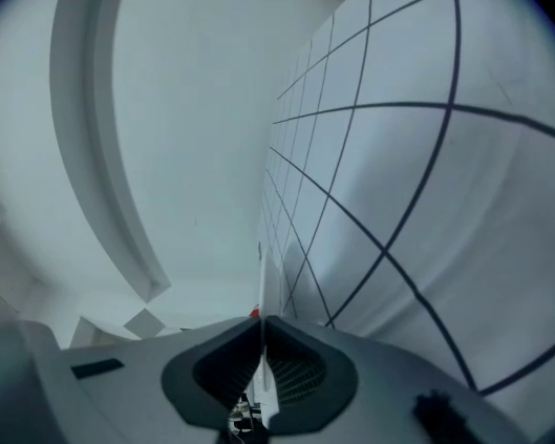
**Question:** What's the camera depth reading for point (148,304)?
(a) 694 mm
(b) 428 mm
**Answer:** a

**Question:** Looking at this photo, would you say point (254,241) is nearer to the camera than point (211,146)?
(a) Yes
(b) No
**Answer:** b

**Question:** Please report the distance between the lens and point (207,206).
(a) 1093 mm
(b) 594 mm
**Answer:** b

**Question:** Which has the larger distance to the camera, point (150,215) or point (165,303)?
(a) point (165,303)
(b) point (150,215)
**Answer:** a

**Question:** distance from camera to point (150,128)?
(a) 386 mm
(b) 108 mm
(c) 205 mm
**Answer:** a

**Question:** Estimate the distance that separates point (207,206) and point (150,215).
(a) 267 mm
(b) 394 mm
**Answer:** a

